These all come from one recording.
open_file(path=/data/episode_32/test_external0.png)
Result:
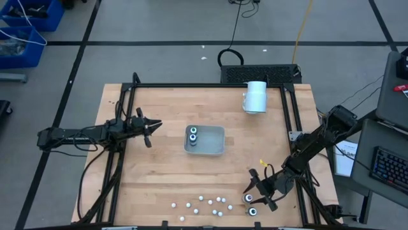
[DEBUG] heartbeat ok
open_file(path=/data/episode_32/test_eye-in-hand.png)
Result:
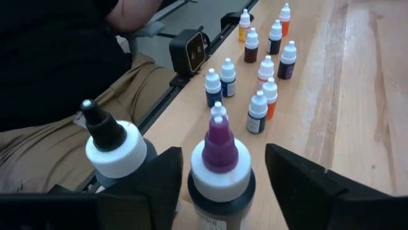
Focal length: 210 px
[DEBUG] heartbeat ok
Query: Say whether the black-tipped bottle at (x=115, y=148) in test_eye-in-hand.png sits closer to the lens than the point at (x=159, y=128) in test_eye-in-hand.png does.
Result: yes
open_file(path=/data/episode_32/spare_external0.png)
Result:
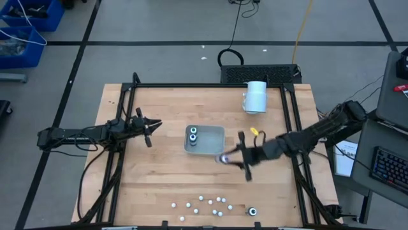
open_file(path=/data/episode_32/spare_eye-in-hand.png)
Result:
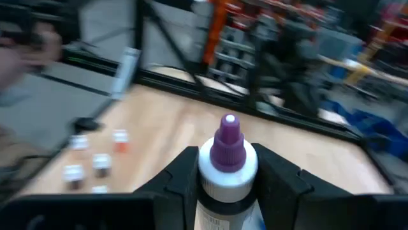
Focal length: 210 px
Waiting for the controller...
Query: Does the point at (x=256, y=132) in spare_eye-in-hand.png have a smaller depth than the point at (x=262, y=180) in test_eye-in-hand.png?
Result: no
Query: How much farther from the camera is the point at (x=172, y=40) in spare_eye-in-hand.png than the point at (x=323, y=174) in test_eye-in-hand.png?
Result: 0.492 m
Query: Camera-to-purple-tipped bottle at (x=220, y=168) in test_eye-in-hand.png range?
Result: about 0.083 m
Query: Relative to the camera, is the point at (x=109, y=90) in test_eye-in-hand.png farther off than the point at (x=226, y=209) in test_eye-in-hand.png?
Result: yes
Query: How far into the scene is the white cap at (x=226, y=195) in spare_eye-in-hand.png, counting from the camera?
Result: about 0.087 m
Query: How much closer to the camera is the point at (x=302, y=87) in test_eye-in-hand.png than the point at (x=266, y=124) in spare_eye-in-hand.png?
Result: 0.355 m
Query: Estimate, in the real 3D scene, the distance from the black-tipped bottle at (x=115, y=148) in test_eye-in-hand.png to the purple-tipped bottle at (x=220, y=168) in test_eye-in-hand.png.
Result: about 0.051 m
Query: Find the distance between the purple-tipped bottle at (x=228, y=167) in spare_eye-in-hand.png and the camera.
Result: about 0.083 m
